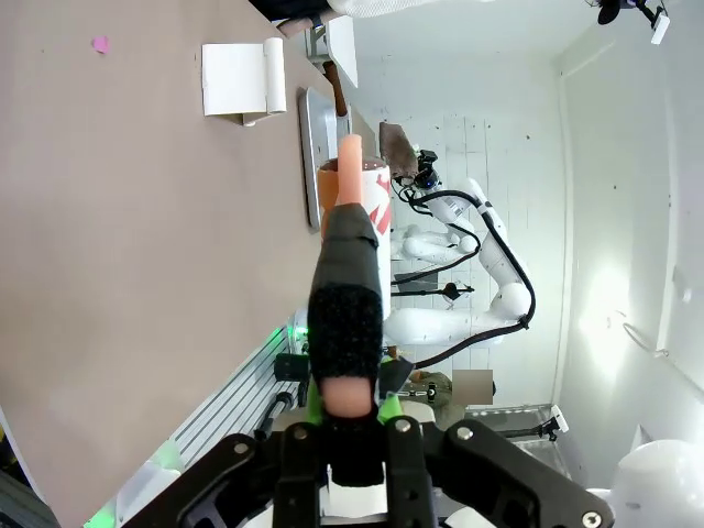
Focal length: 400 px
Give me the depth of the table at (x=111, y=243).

30.3 centimeters.

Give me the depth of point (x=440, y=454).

10.4 centimeters.

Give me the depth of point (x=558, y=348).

429.5 centimeters.

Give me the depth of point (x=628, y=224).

260.2 centimeters.

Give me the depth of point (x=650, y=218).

225.6 centimeters.

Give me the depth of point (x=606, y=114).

274.3 centimeters.

